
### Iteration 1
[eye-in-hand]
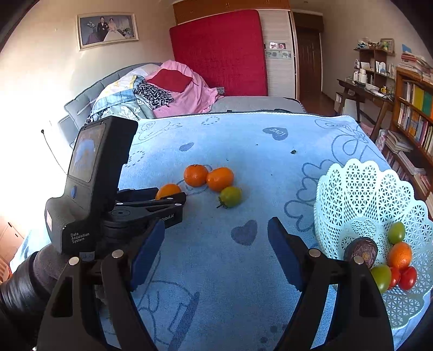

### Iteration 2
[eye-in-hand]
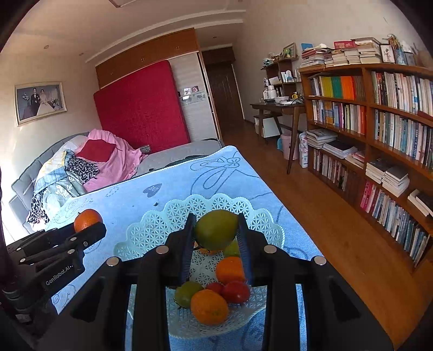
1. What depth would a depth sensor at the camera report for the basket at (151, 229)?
The distance from the camera to the basket at (151, 229) is 0.24 m.
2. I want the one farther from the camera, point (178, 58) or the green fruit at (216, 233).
Given point (178, 58) and the green fruit at (216, 233), the farther one from the lens is point (178, 58).
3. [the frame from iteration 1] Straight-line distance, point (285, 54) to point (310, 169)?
The distance of point (285, 54) from point (310, 169) is about 3.33 m.
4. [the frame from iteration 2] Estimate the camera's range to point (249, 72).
Relative to the camera, point (249, 72) sits at a depth of 3.37 m.
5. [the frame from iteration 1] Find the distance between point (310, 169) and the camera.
The picture puts point (310, 169) at a depth of 0.25 m.
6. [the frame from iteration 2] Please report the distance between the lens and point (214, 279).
In camera coordinates, point (214, 279) has a depth of 0.18 m.
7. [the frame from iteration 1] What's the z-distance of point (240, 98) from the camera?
The camera is separated from point (240, 98) by 2.02 m.
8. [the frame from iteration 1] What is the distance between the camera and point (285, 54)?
Seen from the camera, point (285, 54) lies at a depth of 2.31 m.
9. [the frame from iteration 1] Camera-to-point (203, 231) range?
Looking through the camera, point (203, 231) is about 0.20 m away.
